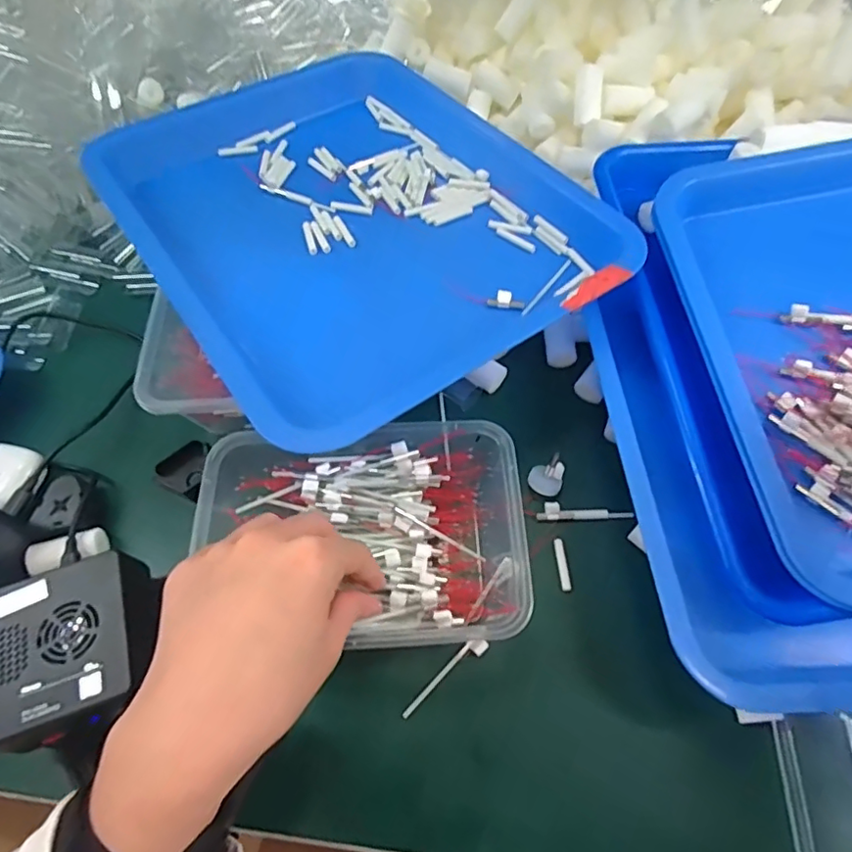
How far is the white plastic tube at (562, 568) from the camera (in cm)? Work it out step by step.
Opposite edges: (557, 537), (567, 593)
Physical span: about 3.4 cm
Apparent span = sqrt((567 - 557)^2 + (593 - 537)^2) = 57 px
Focal length: about 560 px
Distance from the camera = focal length * physical span / apparent span = 560 * 3.4 / 57 = 33.4 cm
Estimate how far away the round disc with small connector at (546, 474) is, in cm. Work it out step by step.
Opposite edges: (554, 454), (554, 497)
Physical span: about 2.7 cm
Apparent span = 497 - 454 = 43 px
Distance from the camera = focal length * physical span / apparent span = 560 * 2.7 / 43 = 35.2 cm
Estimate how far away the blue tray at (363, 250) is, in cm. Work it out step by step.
Opposite edges: (249, 423), (613, 209)
Physical span: about 29.7 cm
Apparent span = sqrt((613 - 249)^2 + (423 - 209)^2) = 422 px
Distance from the camera = focal length * physical span / apparent span = 560 * 29.7 / 422 = 39.4 cm
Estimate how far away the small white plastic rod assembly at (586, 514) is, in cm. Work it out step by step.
Opposite edges: (536, 513), (633, 513)
Physical span: about 6.1 cm
Apparent span = 633 - 536 = 97 px
Distance from the camera = focal length * physical span / apparent span = 560 * 6.1 / 97 = 35.2 cm
